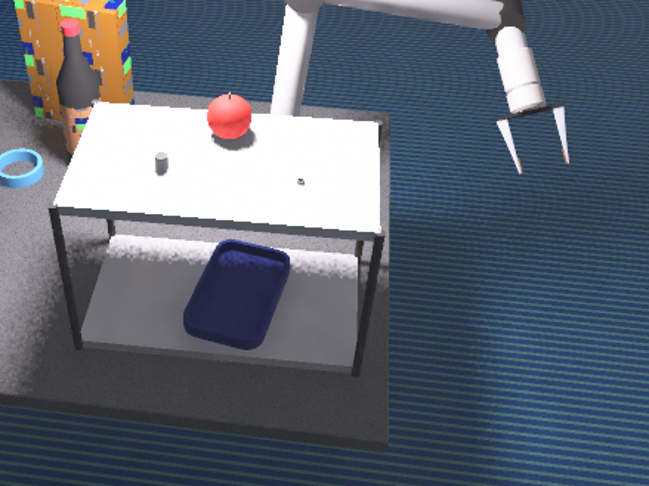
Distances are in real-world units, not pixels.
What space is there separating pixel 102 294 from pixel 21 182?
343 mm

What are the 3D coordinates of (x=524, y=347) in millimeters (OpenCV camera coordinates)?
(499, 265, 2187)

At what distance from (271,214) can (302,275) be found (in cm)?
32.6

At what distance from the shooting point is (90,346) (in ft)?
4.162

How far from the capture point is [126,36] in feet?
5.149

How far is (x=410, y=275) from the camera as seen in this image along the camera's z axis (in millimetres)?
2338

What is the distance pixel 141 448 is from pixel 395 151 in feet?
4.346

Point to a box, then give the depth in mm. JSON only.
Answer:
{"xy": [95, 37], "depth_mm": 1530}

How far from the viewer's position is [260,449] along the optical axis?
1.896m

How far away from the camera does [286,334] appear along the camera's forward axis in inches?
51.42

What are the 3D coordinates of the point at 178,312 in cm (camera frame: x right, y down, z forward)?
(-23.3, 11.1, 131.8)

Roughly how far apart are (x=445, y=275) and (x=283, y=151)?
1244mm

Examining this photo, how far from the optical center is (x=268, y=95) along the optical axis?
9.587ft

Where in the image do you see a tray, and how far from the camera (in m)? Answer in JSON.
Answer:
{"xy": [237, 294], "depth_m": 1.353}

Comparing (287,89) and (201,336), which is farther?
(287,89)

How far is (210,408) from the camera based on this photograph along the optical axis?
3.982 feet

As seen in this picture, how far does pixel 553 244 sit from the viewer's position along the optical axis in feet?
8.129
